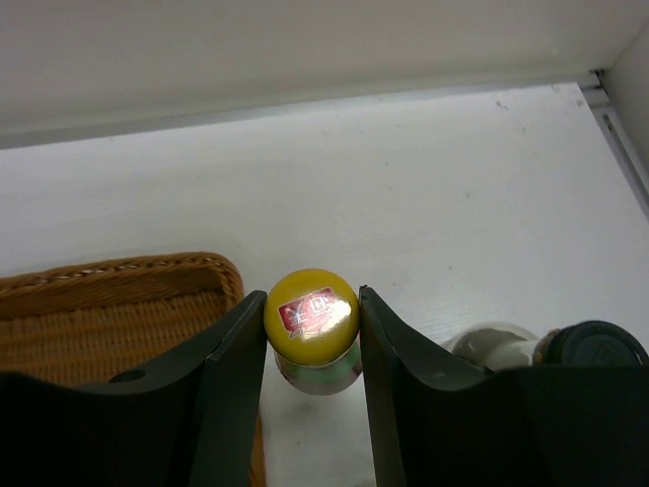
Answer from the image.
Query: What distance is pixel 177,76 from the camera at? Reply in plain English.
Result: The camera is separated from pixel 177,76 by 0.445 m.
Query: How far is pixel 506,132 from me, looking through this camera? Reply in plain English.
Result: The picture puts pixel 506,132 at a depth of 0.474 m.
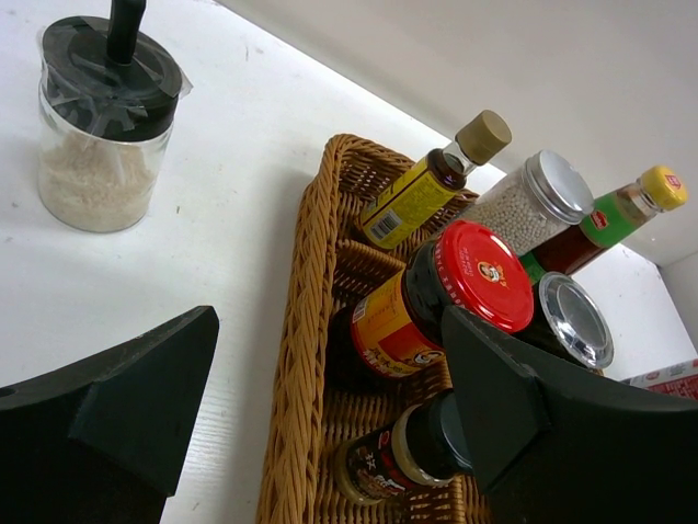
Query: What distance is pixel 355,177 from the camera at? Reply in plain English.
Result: The camera is separated from pixel 355,177 by 0.393 m.
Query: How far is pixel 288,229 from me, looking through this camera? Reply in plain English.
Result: The picture puts pixel 288,229 at a depth of 0.359 m.
